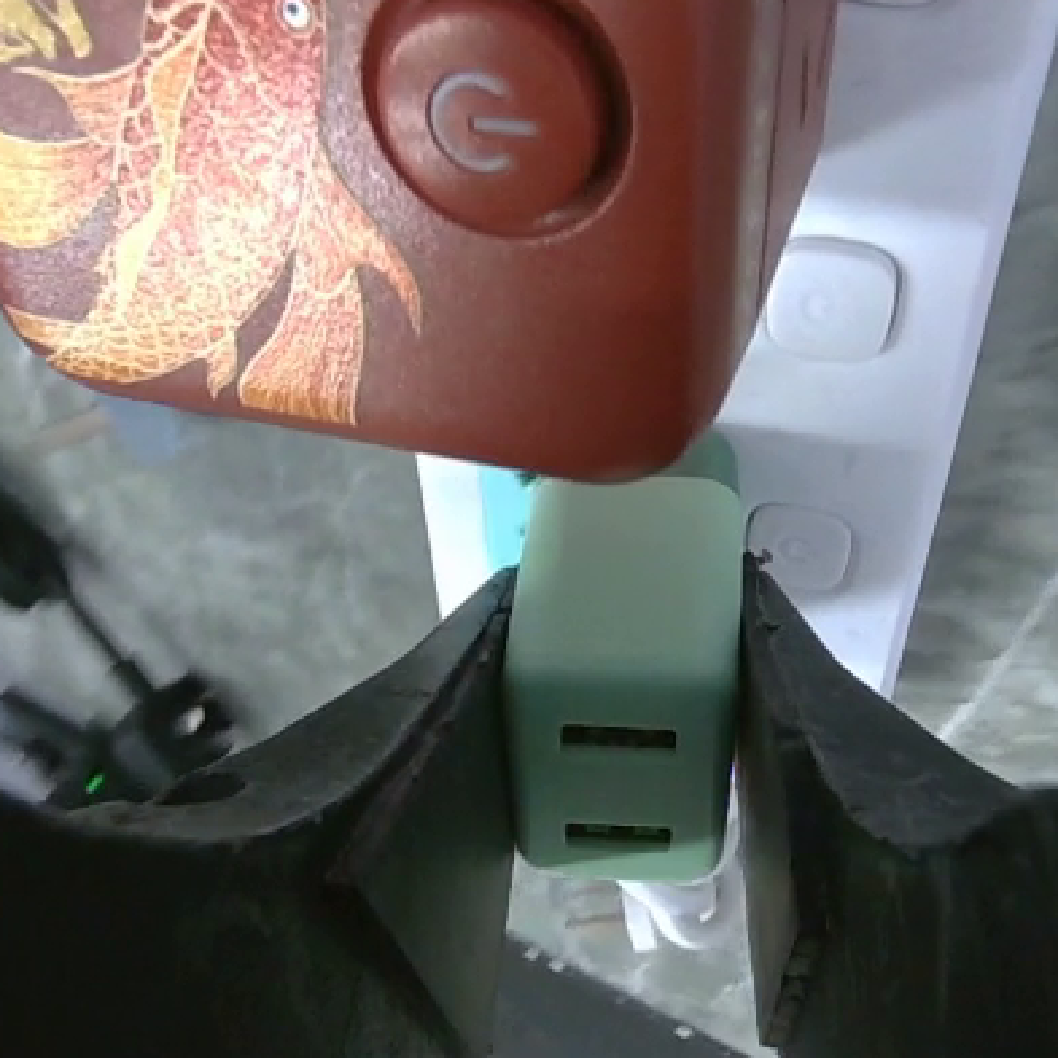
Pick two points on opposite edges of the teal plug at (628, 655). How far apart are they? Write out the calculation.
True size ≈ 2.4 cm
Opposite edges: (508, 649), (736, 662)
Apparent size = √((736 − 508)² + (662 − 649)²) = 228 px
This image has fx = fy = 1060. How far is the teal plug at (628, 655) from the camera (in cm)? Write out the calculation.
Distance = focal length × true size ÷ apparent size = 1060 × 2.4 ÷ 228 = 11.2 cm
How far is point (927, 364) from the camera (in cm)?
12.9
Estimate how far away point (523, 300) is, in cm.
6.4
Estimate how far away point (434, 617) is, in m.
0.29
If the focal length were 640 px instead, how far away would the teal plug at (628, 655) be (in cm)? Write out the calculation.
Distance = focal length × true size ÷ apparent size = 640 × 2.4 ÷ 228 = 6.7 cm
